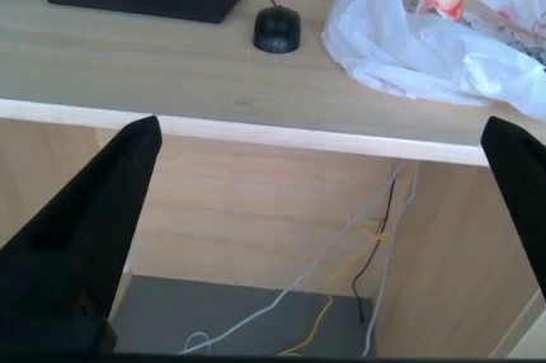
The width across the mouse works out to 4.9 cm.
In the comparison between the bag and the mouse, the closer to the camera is the bag.
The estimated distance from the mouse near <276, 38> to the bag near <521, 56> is 22.9 cm.
